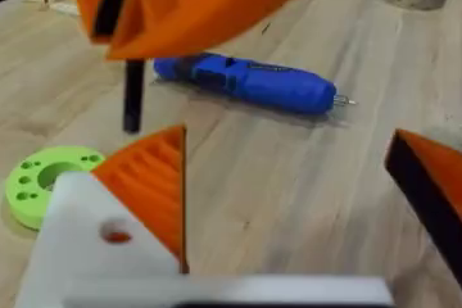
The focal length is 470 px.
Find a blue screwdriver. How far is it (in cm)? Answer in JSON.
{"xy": [286, 89], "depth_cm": 48.3}
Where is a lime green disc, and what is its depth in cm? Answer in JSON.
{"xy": [30, 182], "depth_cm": 38.2}
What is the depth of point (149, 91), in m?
0.541
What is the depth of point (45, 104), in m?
0.517
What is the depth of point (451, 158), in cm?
14.7
